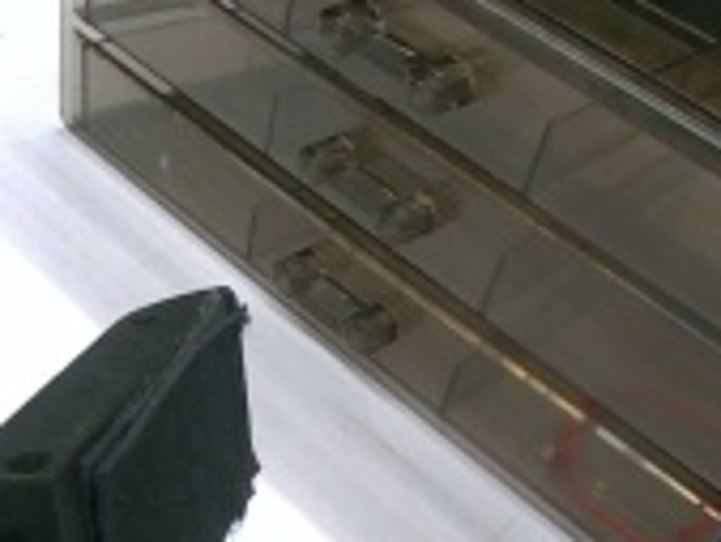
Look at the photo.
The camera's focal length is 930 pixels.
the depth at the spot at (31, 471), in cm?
7.2 cm
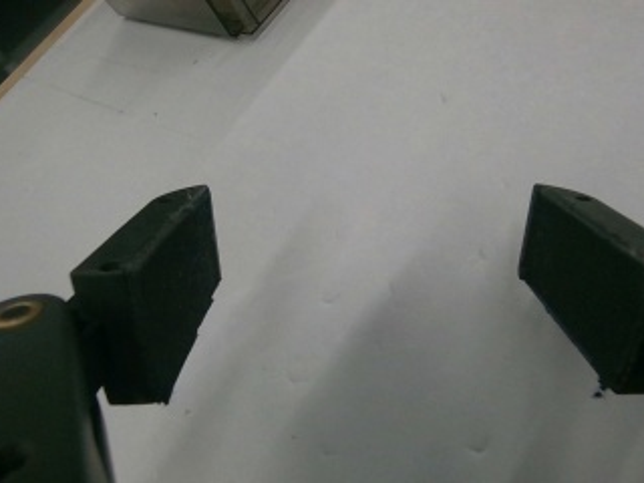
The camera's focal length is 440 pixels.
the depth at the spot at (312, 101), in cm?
17.8 cm
